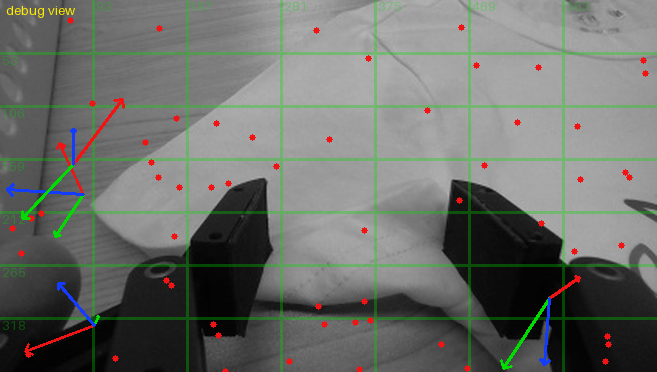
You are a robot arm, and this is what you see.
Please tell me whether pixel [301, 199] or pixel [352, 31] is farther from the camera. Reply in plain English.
Pixel [352, 31], by depth.
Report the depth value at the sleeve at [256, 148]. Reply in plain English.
11.5cm, roughly.
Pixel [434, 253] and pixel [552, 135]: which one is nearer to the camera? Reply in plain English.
Pixel [434, 253] is nearer the lens.
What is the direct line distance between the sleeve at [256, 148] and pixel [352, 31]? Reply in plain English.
They're about 8.6cm apart.
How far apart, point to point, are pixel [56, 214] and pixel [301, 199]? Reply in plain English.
Roughly 8.6cm in a straight line.
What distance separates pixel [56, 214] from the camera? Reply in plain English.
Approximately 11.4cm.
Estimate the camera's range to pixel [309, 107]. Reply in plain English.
Around 12.8cm.
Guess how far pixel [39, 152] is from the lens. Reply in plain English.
12.0cm or so.
